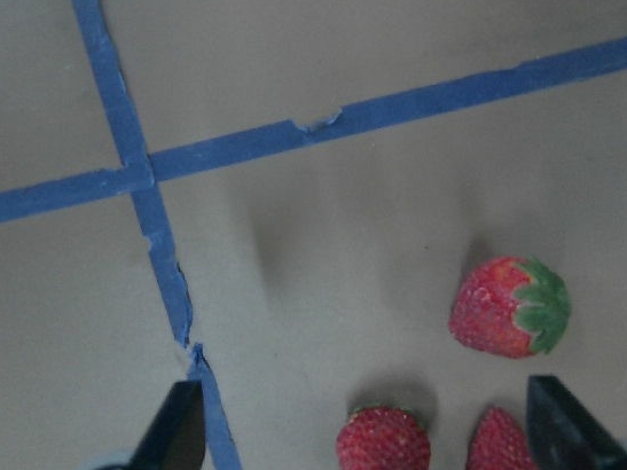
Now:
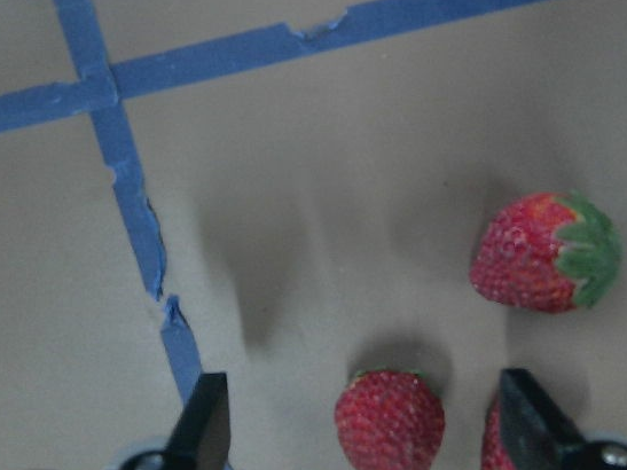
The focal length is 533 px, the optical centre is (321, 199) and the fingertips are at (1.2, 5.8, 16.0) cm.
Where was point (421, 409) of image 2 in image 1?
[409, 441]
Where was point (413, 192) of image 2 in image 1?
[400, 255]
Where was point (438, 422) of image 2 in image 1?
[424, 452]
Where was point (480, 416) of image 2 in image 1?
[463, 446]
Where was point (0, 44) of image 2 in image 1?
[59, 139]
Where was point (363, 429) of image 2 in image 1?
[360, 458]
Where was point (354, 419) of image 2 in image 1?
[352, 450]
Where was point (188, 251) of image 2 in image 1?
[211, 306]
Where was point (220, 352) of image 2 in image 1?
[238, 392]
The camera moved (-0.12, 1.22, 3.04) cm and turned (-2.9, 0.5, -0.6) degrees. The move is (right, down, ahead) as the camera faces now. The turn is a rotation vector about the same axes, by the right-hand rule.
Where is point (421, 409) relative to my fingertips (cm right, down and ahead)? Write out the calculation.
Match in image 1: (409, 441)
Lens distortion: small
Without the rotation = (409, 441) rotated by (2.9, -0.5, 0.6) degrees = (400, 410)
Parallax in x = 400 - 421 = -21 px
Pixels from centre = 400 - 321 = 79 px
Depth = (focal length * move right - pixels from centre * move ahead) / parallax = (533 * (-0.12) - 79 * 3.04) / (-21) = (-63.96 - 240.16) / (-21) = -304.12 / (-21) = 14.5 cm
Right of the camera = (x - centre x) * depth / focal length = (421 - 321) * 14.5 / 533 = 2.7 cm
Down from the camera = (y - centre y) * depth / focal length = (409 - 199) * 14.5 / 533 = 5.7 cm
From the fingertips = (right, down, depth) - fingertips = (2.7, 5.7, 14.5) - (1.2, 5.8, 16.0) = (1.5, -0.1, -1.5) cm
Between the fingers? yes
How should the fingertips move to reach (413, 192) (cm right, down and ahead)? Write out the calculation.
Match in image 1: (400, 255)
Lens distortion: small
Without the rotation = (400, 255) rotated by (2.9, -0.5, 0.6) degrees = (394, 229)
Parallax in y = 229 - 192 = 37 px
Pixels from centre = 229 - 199 = 30 px
Depth = (focal length * move down - pixels from centre * move ahead) / parallax = (533 * 1.22 - 30 * 3.04) / 37 = (650.26 - 91.2) / 37 = 559.06 / 37 = 15.1 cm
Right of the camera = (x - centre x) * depth / focal length = (413 - 321) * 15.1 / 533 = 2.6 cm
Down from the camera = (y - centre y) * depth / focal length = (192 - 199) * 15.1 / 533 = -0.2 cm
From the fingertips = (right, down, depth) - fingertips = (2.6, -0.2, 15.1) - (1.2, 5.8, 16.0) = (1.4, -6.0, -0.9) cm
Between the fingers? no
